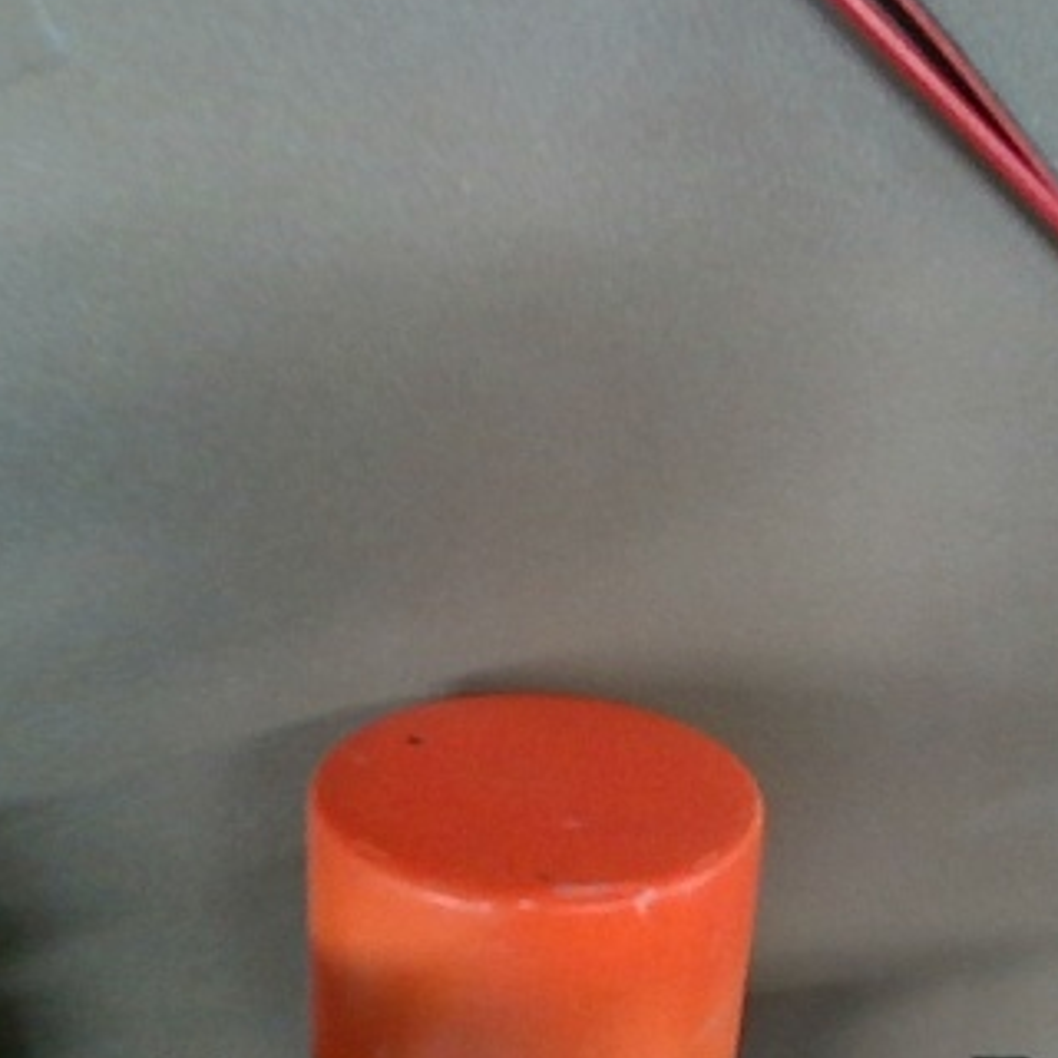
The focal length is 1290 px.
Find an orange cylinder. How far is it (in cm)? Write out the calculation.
Location: (533, 861)
Opposite edges: (315, 1041), (735, 1041)
Span in the image = 735 - 315 = 420 px
True span ~ 4.1 cm
Distance = focal length * true span / span in the image = 1290 * 4.1 / 420 = 12.6 cm
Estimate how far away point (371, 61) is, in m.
0.13
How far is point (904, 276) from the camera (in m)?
0.14
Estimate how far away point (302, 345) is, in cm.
13.6
